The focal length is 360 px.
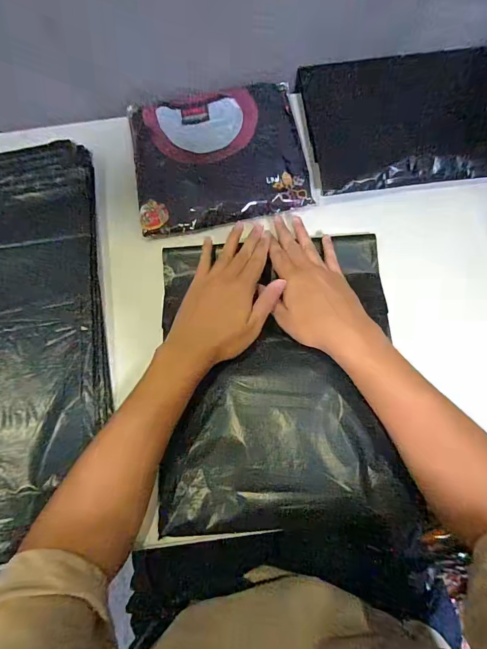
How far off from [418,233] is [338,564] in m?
0.488

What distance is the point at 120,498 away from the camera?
1.110 ft

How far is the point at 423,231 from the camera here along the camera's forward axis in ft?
1.893

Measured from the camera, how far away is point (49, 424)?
419mm

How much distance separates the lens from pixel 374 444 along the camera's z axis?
0.386 meters

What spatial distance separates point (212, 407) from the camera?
1.348ft

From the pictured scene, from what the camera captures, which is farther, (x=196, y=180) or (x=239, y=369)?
(x=196, y=180)

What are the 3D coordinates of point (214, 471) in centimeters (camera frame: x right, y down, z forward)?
(-3.0, 16.0, 39.3)

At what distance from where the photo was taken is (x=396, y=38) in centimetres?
54.6

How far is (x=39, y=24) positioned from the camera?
50.5 cm

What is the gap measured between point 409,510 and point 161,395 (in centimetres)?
27.4

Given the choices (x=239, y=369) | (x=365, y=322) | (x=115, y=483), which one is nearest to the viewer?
(x=115, y=483)

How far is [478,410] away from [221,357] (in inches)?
14.42

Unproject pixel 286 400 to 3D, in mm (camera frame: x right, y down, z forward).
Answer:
(50, 86, 406)

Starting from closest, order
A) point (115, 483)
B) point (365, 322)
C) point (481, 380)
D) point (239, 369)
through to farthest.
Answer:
point (115, 483) < point (365, 322) < point (239, 369) < point (481, 380)

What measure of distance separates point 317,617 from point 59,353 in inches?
16.00

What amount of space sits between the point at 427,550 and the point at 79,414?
0.389m

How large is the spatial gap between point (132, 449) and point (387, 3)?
2.289ft

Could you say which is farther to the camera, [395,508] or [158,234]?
[158,234]

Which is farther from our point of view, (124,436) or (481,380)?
(481,380)

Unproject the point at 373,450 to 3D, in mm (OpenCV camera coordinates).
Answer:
(141, 136, 384)

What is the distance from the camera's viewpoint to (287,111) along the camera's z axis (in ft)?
1.760

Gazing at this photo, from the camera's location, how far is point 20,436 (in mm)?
415
